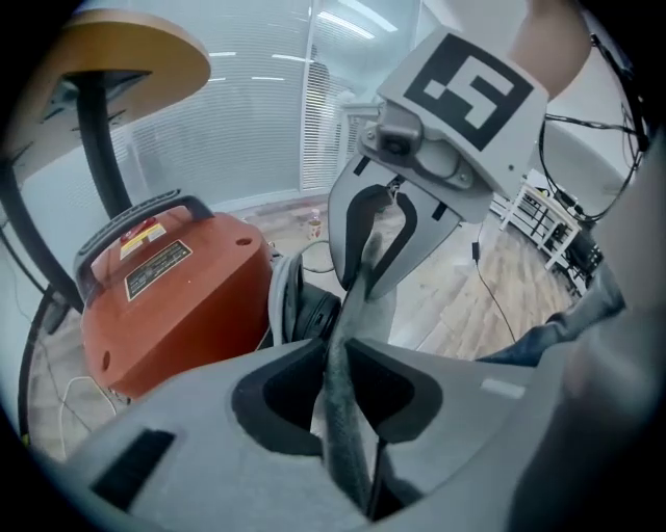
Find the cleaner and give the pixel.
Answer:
(172, 301)

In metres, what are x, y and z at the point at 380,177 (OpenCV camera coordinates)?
(0.035, -0.063, 0.105)

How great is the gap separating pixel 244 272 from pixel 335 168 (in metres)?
1.456

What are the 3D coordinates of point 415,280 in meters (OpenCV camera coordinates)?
(0.416, 0.090, 0.730)

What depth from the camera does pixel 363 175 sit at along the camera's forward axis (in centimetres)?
11.0

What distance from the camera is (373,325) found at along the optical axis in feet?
0.415

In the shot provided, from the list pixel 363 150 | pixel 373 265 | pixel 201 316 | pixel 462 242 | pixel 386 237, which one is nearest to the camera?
pixel 201 316

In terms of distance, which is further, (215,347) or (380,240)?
(380,240)

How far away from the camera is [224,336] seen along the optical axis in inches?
3.12

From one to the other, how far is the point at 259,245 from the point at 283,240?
29.67 inches

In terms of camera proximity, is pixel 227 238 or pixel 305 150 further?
pixel 305 150

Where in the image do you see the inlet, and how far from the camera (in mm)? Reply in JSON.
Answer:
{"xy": [307, 312], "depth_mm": 119}

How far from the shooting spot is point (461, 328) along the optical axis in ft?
1.784

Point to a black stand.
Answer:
[96, 130]

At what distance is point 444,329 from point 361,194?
69.9cm

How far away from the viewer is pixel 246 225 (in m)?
0.131

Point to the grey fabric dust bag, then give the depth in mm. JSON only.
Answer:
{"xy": [364, 306], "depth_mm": 128}

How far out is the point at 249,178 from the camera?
94.8cm

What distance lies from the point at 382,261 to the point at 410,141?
8.5 cm

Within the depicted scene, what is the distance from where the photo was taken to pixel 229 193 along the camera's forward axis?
36.82 inches

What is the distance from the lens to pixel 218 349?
7.5 centimetres
